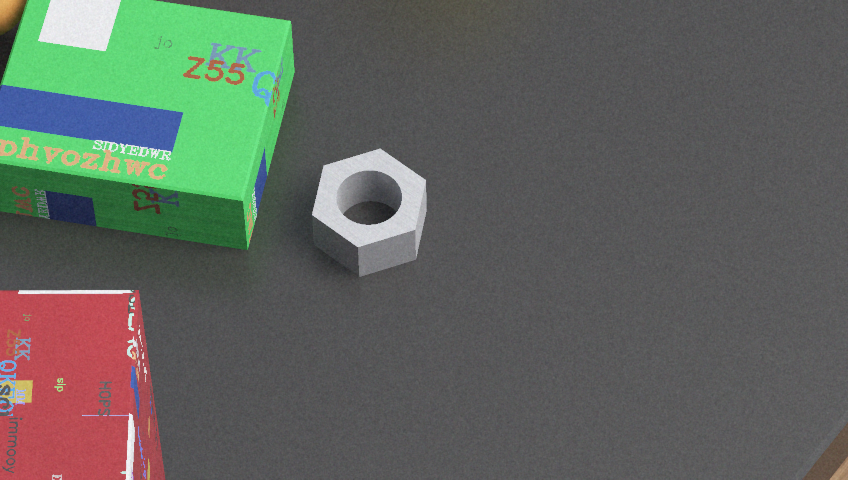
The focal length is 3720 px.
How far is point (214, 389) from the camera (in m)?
1.121
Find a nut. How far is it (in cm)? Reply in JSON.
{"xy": [364, 186], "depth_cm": 115.1}
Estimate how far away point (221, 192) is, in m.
1.126
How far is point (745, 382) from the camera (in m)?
1.120
